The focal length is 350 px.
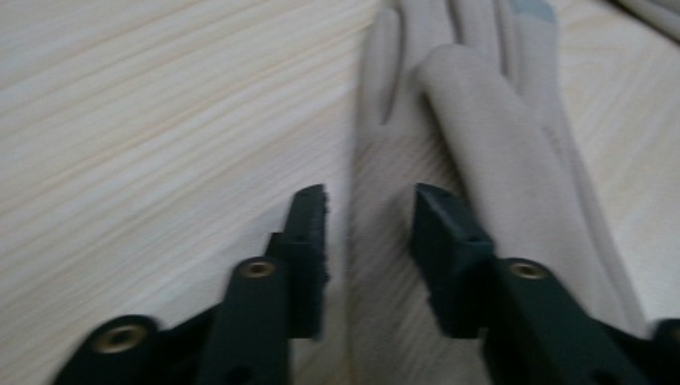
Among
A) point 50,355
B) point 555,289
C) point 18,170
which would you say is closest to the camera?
point 555,289

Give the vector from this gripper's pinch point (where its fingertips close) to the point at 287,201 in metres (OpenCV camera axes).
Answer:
(-0.027, -0.005, 0.004)

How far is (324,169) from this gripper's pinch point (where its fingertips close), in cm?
2.4

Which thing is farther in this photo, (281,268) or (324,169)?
(324,169)

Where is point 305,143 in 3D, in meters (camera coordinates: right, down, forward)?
(-0.013, -0.018, 0.127)

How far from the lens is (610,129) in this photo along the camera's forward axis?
5.57 inches

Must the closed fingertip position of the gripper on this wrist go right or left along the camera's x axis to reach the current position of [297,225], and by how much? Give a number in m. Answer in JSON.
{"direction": "left", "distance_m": 0.019}

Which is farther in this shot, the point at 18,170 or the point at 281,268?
the point at 18,170

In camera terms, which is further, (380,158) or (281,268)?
(380,158)

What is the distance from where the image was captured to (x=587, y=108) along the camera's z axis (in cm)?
14.5

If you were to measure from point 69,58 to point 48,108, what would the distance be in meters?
0.024

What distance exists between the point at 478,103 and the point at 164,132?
0.110 metres

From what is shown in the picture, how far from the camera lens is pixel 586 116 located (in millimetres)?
144

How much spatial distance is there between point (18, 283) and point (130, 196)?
0.038 meters

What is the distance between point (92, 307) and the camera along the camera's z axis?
0.327 feet

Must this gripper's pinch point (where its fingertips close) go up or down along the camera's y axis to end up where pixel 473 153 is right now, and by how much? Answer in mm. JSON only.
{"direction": "up", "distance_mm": 19}

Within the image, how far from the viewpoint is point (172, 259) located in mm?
107

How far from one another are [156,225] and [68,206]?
3.0 centimetres

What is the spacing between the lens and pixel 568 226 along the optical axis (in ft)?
0.319

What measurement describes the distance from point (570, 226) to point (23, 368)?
0.154 m

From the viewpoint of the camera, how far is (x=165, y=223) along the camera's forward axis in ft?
0.365

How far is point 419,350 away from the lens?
86 millimetres

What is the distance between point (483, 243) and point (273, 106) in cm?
9.4

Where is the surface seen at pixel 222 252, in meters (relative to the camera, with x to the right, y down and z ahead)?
(-0.037, 0.019, 0.109)

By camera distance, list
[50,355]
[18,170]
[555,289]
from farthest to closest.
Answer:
[18,170]
[50,355]
[555,289]

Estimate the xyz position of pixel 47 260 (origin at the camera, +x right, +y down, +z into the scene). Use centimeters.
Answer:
(-8.8, 2.0, 10.4)

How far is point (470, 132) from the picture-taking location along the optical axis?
0.108 meters
